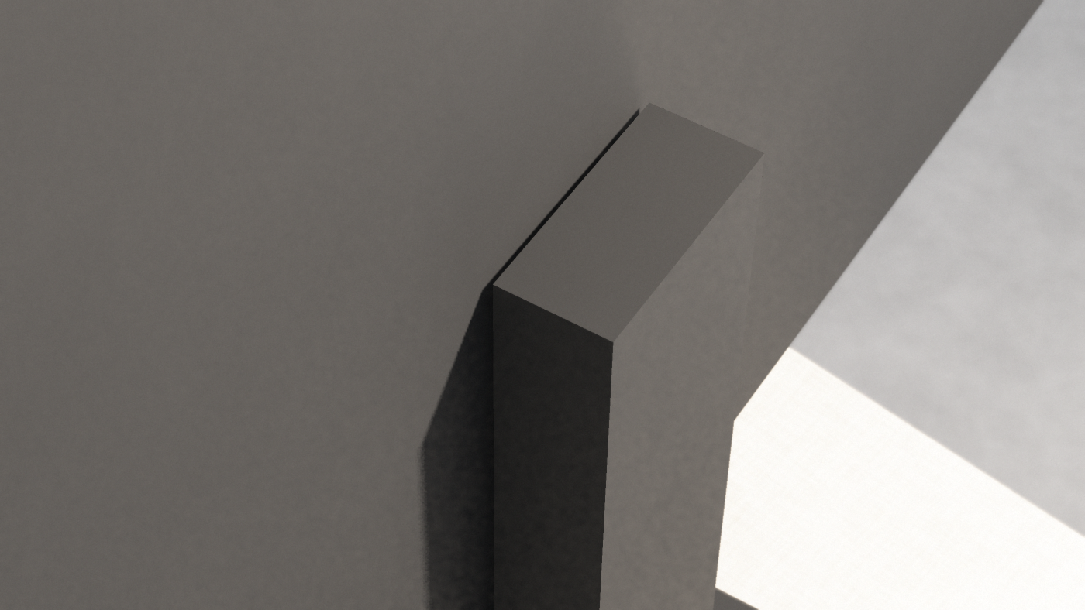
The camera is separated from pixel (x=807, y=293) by 63.7 cm.
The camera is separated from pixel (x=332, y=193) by 37.2 cm.
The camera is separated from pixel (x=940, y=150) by 215.6 cm.
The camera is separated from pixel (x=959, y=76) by 68.1 cm.
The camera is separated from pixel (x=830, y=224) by 62.8 cm.
